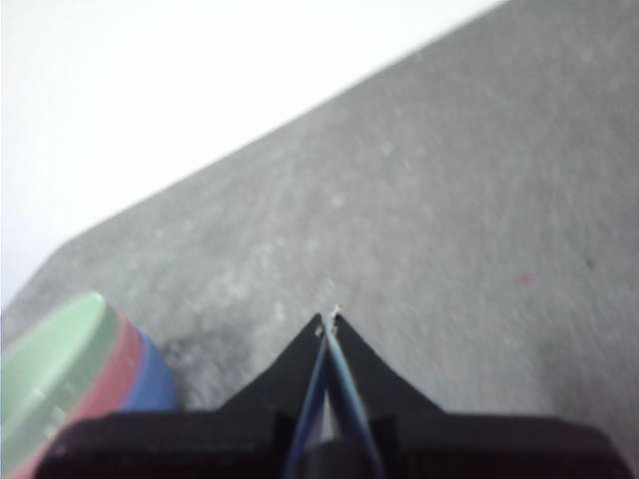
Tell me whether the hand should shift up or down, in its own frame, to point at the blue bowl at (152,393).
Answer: down
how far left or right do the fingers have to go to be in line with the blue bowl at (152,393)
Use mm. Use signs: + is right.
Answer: -120
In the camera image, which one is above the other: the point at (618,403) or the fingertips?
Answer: The fingertips.
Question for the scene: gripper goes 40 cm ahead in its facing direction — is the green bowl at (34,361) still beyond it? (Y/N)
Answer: N.
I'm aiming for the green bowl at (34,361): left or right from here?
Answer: left
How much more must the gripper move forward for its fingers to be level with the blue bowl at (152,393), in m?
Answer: 0.136
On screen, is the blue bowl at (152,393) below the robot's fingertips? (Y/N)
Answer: Y.
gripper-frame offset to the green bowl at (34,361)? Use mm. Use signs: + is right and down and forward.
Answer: (-236, 152, 189)
